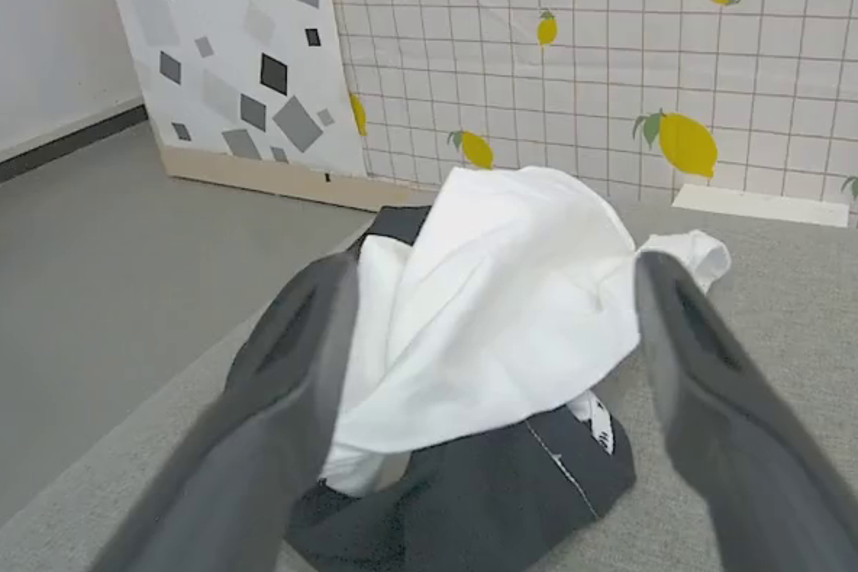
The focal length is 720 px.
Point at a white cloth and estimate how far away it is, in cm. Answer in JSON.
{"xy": [494, 307], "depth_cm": 29.2}
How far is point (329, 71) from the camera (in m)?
1.262
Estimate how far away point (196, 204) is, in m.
1.512
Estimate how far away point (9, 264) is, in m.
1.381
